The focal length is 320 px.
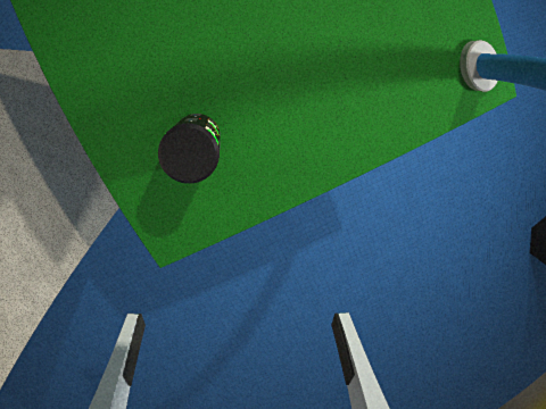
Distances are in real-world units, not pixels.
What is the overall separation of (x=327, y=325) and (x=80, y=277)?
4.241 feet

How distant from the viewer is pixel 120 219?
123.0 centimetres

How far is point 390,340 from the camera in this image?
1762mm

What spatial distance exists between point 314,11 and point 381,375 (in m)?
2.21

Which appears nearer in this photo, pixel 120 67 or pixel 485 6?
pixel 120 67

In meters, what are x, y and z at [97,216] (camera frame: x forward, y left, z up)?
(0.958, 0.591, -0.041)

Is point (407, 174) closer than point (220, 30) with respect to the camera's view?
No

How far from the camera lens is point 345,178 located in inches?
19.29

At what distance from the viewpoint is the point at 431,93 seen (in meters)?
0.46

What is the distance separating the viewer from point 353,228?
55.55 inches

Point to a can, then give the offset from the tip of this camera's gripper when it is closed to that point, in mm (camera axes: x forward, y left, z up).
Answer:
(190, 149), offset (186, 70, 109)

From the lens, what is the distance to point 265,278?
144.1 cm

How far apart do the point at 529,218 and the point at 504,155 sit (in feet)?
1.93

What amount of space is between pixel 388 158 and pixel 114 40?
45.0cm

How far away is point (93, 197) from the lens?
0.98 metres

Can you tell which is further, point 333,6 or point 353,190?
point 353,190

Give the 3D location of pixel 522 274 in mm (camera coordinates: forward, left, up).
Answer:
(1809, -1852, -502)

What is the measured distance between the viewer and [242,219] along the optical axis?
490 millimetres
